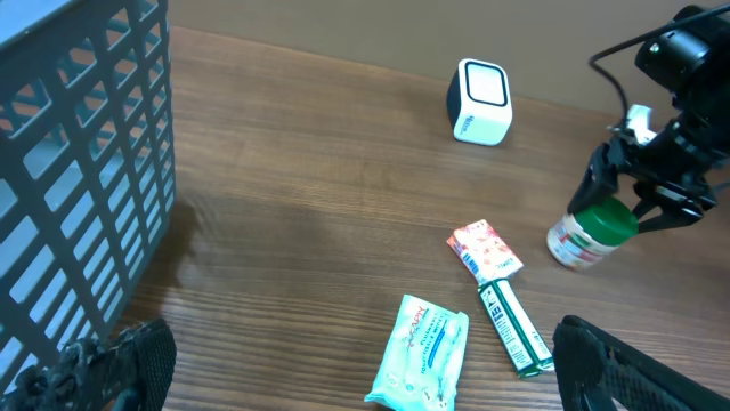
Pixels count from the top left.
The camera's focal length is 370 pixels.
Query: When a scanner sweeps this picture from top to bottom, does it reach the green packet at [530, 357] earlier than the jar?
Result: No
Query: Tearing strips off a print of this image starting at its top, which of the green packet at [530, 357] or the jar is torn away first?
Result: The jar
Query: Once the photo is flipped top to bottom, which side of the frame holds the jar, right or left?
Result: Right
